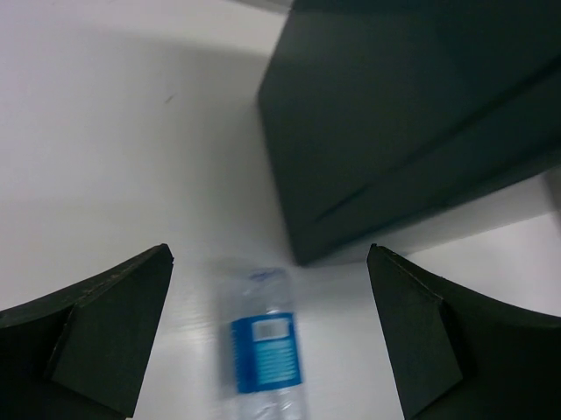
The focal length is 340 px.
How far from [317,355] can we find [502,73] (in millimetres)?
317

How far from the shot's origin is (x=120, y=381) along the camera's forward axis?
0.10 m

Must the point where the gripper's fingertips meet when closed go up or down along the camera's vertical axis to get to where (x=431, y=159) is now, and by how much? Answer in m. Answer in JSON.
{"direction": "up", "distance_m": 0.049}

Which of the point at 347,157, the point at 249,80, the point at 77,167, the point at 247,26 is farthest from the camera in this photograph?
the point at 247,26

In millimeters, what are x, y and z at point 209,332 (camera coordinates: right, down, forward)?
(-74, 121, 339)

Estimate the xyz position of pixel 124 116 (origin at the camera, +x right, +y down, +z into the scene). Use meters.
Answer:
(-0.183, -0.108, 0.392)

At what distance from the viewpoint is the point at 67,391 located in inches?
3.11

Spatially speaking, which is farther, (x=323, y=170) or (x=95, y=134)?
(x=95, y=134)

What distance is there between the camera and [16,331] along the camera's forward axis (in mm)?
64

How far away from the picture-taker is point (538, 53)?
0.15m

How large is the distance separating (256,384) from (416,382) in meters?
0.23

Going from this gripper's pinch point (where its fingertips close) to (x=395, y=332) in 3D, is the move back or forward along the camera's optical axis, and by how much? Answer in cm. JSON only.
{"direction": "back", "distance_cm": 3.3}

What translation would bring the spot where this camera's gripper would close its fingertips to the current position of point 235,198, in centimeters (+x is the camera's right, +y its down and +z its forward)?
(-5.1, -3.3, 25.9)

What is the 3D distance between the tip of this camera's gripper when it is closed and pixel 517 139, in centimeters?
13.0

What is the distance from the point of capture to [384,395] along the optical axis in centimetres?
38.7

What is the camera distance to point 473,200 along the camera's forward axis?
202mm

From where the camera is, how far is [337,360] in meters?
0.38

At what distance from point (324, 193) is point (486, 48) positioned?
0.18 m

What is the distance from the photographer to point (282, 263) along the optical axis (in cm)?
40.0

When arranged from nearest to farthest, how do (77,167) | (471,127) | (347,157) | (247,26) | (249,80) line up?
(471,127), (347,157), (77,167), (249,80), (247,26)

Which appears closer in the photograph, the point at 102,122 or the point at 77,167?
the point at 77,167

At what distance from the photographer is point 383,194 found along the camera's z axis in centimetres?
24.9

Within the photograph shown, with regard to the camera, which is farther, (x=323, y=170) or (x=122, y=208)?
(x=122, y=208)

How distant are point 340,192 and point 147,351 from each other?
20.9cm

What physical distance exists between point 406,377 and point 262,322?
0.21 metres

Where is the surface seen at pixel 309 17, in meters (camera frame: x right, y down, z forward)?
(0.024, -0.180, 0.318)

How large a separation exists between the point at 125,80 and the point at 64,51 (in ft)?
0.23
